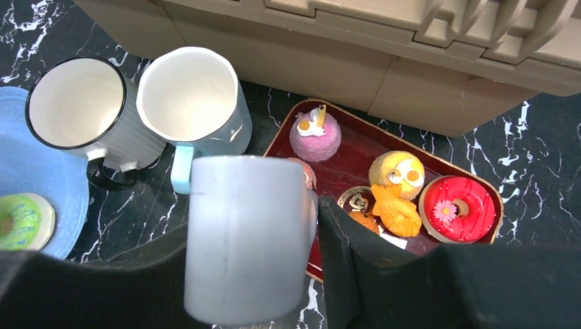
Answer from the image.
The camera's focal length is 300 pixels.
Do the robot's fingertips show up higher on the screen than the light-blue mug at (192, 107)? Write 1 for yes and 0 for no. 0.
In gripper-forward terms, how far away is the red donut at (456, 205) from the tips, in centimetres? 7 centimetres.
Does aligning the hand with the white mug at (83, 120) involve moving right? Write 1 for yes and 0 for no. 0
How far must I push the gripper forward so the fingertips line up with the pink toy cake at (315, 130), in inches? 6 inches.
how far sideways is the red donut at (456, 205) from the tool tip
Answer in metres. 0.17 metres to the right.
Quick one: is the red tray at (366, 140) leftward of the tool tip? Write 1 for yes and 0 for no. 0
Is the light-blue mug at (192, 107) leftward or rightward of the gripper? Left.
